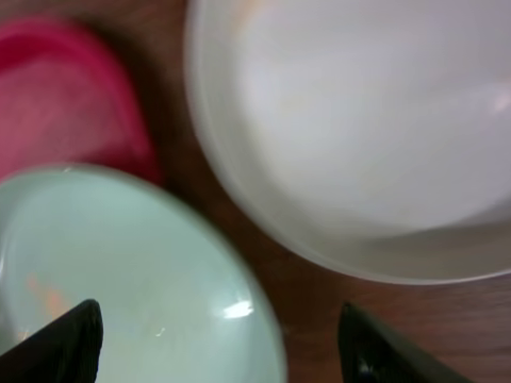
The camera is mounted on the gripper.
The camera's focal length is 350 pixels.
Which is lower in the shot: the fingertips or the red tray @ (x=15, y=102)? the fingertips
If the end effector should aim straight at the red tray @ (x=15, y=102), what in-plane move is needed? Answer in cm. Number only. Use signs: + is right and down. (-10.6, -3.9)
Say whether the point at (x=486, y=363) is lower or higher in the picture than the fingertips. lower
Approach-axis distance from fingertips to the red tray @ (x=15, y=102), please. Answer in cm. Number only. 10.7
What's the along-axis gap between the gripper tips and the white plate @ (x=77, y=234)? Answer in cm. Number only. 8.6
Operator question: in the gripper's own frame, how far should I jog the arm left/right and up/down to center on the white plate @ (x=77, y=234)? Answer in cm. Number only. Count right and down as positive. (-7.7, 2.7)
